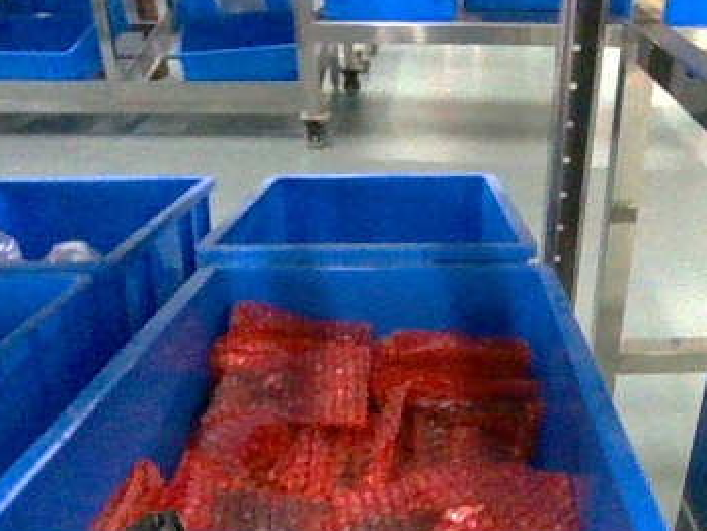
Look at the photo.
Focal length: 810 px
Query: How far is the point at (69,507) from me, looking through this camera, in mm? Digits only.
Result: 481
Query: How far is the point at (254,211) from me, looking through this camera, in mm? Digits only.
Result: 1073
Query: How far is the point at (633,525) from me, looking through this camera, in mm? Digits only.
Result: 379
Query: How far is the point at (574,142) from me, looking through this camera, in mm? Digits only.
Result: 1037
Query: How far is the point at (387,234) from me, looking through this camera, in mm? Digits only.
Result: 1280
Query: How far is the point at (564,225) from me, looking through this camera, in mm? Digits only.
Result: 1075
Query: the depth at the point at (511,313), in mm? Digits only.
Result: 819
